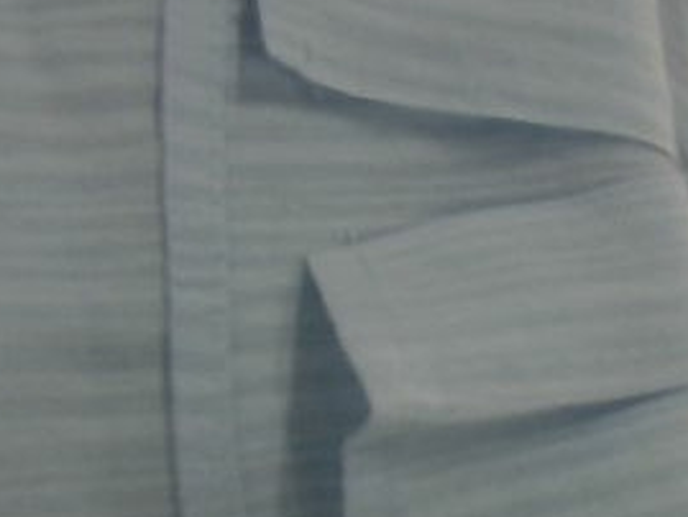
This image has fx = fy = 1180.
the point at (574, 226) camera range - 176 millimetres
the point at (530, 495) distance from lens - 165 millimetres
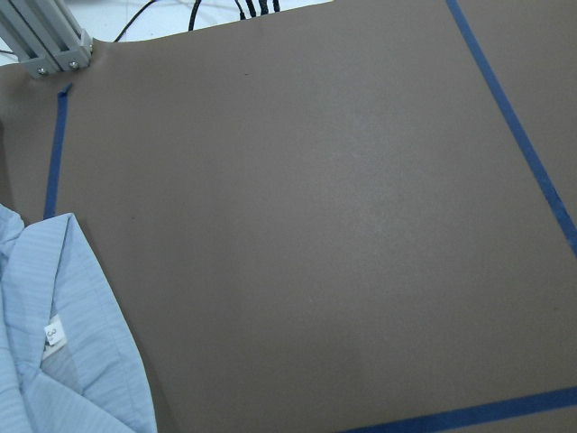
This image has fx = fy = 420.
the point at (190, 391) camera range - 277 millimetres
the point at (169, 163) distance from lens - 367 millimetres
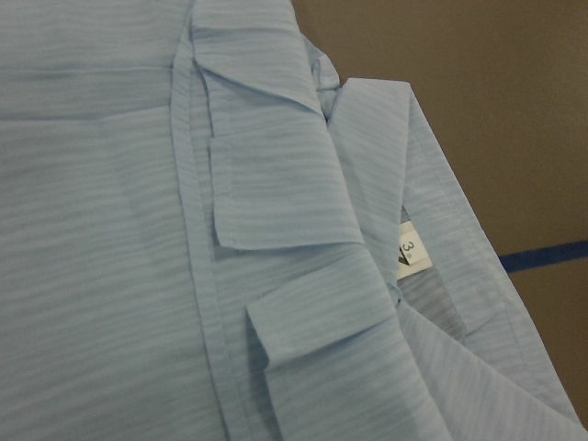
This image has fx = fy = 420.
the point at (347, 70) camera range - 246 millimetres
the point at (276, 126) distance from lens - 215 millimetres
